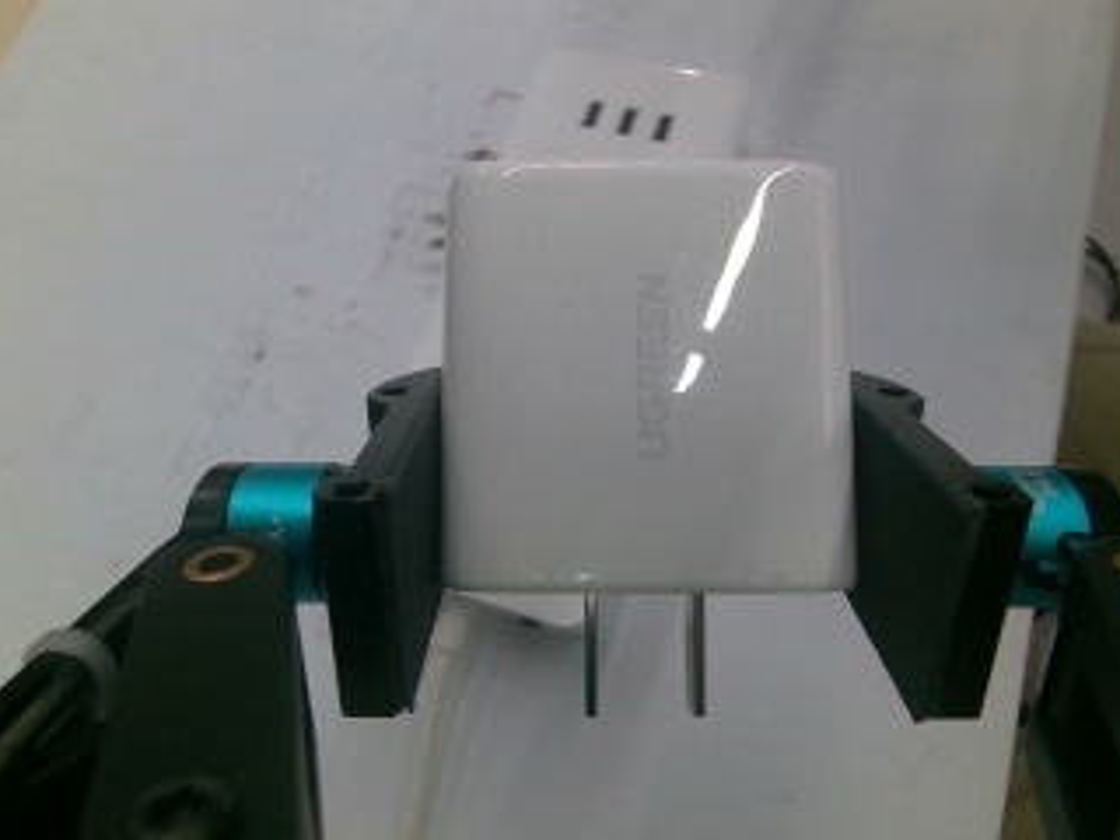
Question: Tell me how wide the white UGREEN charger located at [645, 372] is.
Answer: Approximately 4.9cm

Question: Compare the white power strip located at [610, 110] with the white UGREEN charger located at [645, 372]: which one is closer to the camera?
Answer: The white UGREEN charger

